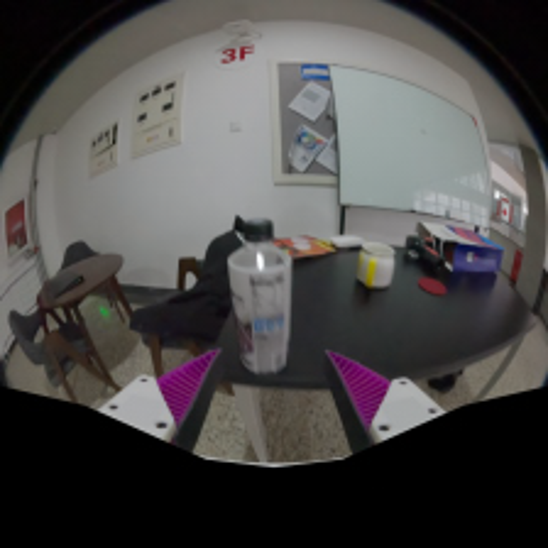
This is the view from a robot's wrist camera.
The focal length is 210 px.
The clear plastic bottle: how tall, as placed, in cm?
18.8 cm
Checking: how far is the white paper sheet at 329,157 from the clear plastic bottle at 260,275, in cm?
135.1 cm
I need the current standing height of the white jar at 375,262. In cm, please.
8.3 cm
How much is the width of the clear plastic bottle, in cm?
5.8 cm
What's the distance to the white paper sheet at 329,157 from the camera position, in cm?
124.4 cm
